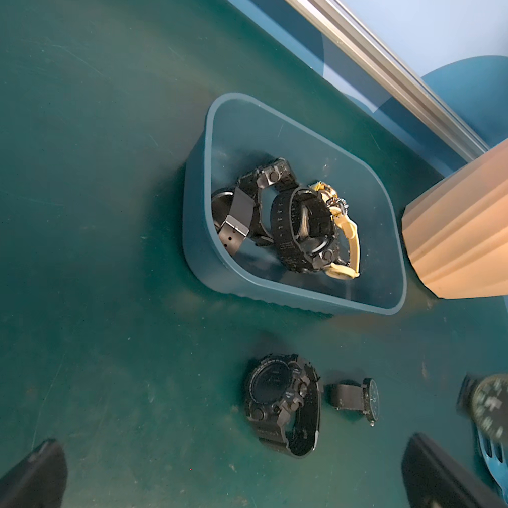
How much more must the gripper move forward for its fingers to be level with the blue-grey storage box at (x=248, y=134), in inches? Around 10.3 in to go.
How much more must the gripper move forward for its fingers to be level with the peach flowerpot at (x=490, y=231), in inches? Around 11.6 in to go.
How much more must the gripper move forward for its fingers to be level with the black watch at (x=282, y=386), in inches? Around 4.5 in to go.
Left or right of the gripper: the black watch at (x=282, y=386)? Hmm, right.
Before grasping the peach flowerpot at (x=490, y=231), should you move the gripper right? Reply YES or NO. YES
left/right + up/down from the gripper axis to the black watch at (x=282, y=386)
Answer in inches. In gripper coordinates, pointing the fingers straight at the black watch at (x=282, y=386) calls for a shift of 1.4 in right and 4.6 in down.
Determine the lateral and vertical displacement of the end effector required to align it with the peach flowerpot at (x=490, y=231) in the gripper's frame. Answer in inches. Move the gripper 11.8 in right and 3.3 in down.
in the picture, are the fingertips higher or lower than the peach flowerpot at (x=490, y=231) The fingertips are lower in the picture.
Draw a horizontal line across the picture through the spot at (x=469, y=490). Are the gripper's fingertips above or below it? In the picture, the gripper's fingertips are above the spot at (x=469, y=490).
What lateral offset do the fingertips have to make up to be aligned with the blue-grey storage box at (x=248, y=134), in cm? Best guess: 1.2 cm right.
